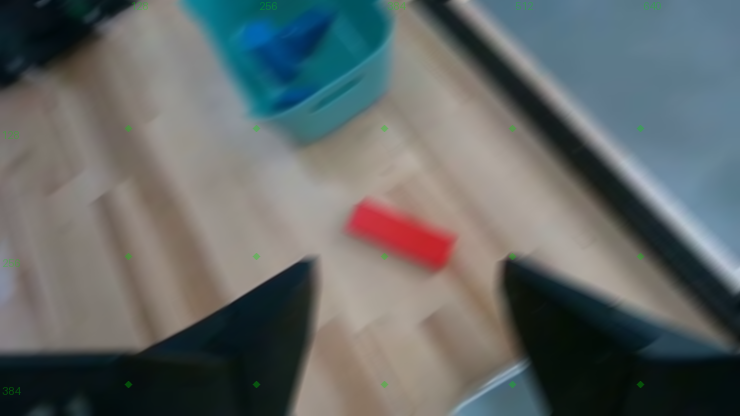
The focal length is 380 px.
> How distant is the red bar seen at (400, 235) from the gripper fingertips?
about 21.4 centimetres
